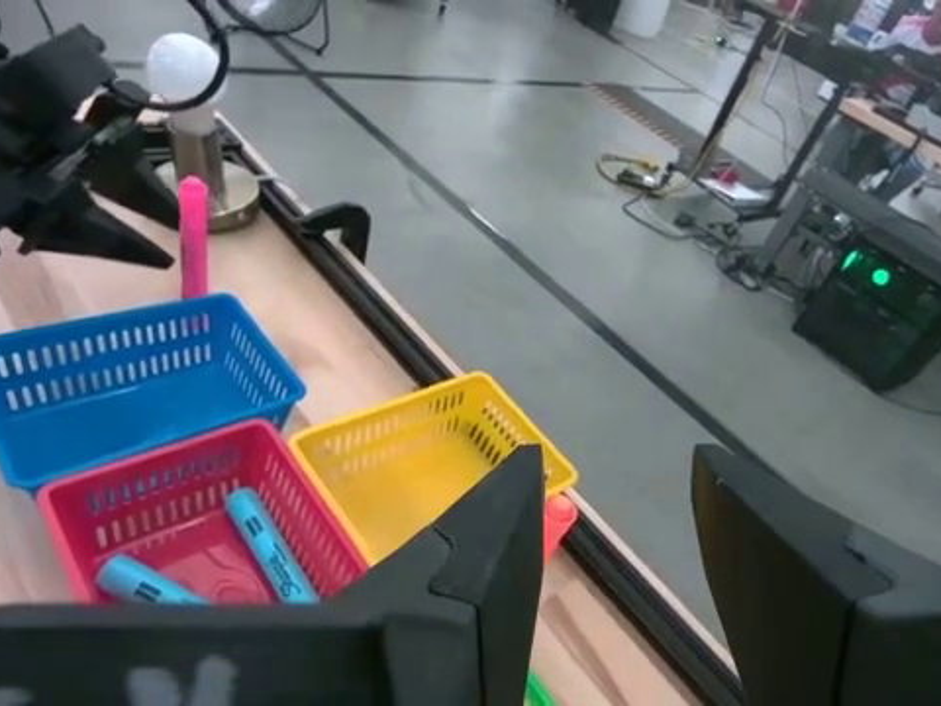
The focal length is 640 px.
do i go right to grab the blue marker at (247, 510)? No
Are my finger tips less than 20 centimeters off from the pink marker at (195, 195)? No
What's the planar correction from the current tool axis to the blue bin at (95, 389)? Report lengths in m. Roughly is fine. Left by 0.31 meters and down by 0.11 meters
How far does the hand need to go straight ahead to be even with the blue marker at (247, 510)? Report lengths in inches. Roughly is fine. 9 inches
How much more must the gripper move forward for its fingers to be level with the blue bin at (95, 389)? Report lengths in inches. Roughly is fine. 11 inches
